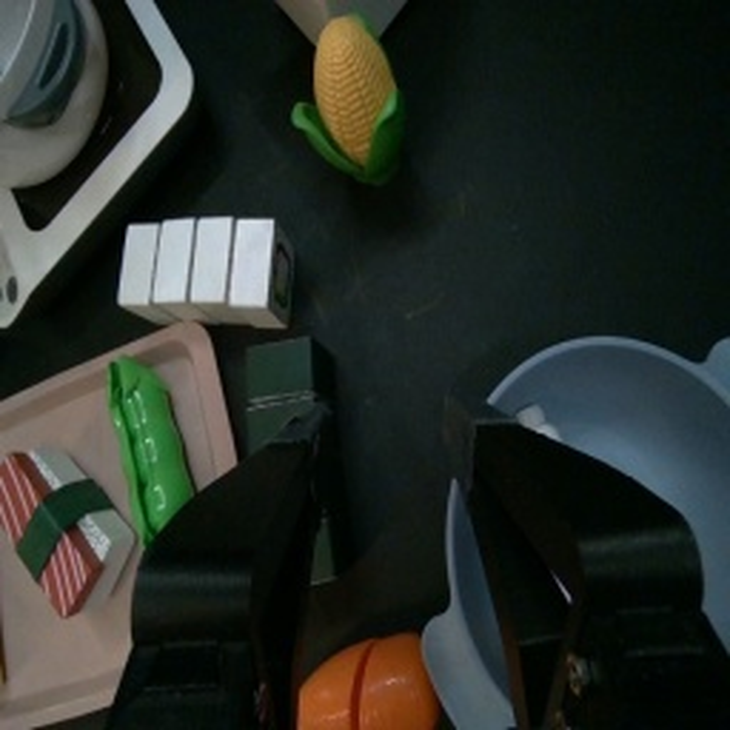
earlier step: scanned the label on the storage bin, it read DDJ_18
How far away does the orange fruit at 372,685 sit from the point where this was shot? I need it in millimetres.
Roughly 200 millimetres.

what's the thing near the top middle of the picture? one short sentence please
it's a toy ear of corn with green husk leaves.

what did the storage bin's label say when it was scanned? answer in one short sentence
the storage bin's label read DDJ_18.

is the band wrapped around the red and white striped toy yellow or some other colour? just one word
green

How much extra distance from the camera does the pink tray at 86,457 have compared with the spot at pixel 249,680? I need it in millimetres.
The pink tray at 86,457 sits 216 millimetres further back.

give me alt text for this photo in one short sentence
a robot gripper reaches over a dark table scattered with toy food, a tray and a bowl.

